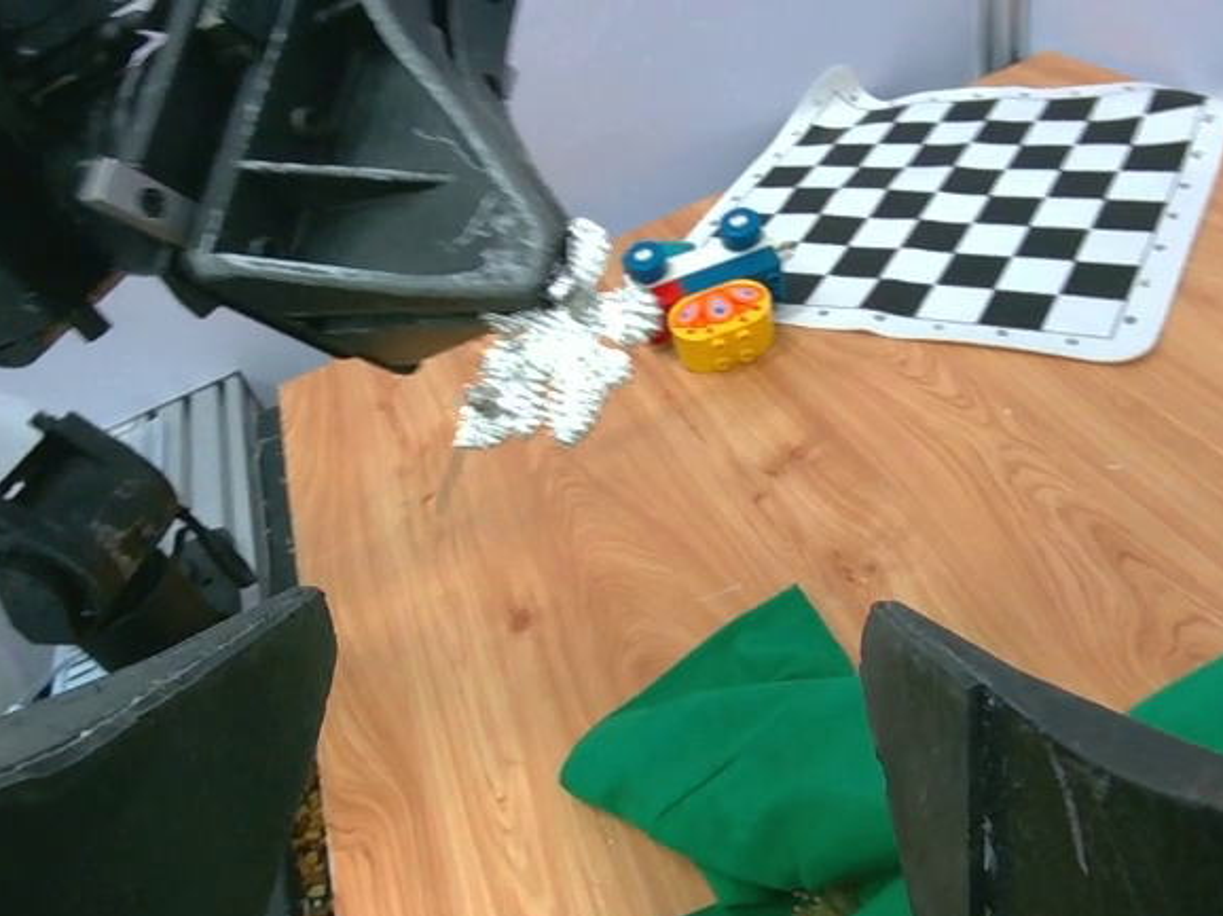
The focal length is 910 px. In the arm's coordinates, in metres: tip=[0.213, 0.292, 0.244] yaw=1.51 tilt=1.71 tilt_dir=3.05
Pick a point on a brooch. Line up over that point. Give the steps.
Brooch: pixel (557, 350)
Going straight down, the gripper lands: below the image
Gap right in the image ≈ 0.002 m
Gap up in the image ≈ 0.026 m
Image right, in the arm's axes = (cos(yaw), sin(yaw)) = (cos(1.51), sin(1.51)) = (0.061, 0.998)
Image up, in the arm's axes = (-sin(yaw), cos(yaw)) = (-0.998, 0.061)
Move = gap right × image right + gap up × image up = 0.002 × (0.061, 0.998) + 0.026 × (-0.998, 0.061) = (-0.026, 0.004) m
Target = tip + move = (0.213, 0.292) + (-0.026, 0.004) = (0.187, 0.296) m
Length of the move = √((-0.026)² + 0.004²) = 0.026 m
Already lined up (within 0.02 m)? 0.026 ≥ 0.02, so no
